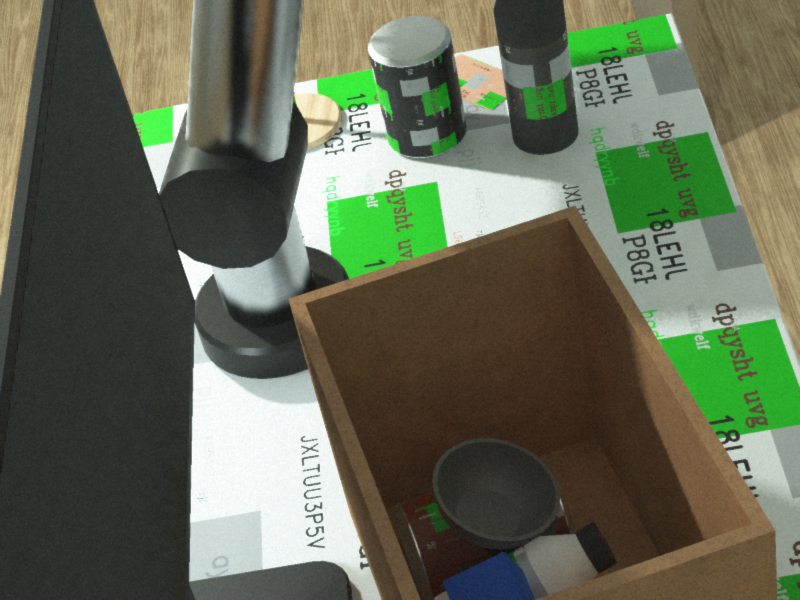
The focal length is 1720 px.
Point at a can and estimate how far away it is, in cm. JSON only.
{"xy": [418, 86], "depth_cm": 150.1}
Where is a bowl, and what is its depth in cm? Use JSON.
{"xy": [495, 493], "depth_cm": 112.8}
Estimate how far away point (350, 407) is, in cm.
118.7
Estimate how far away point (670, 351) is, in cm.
133.5
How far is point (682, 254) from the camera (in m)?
1.413
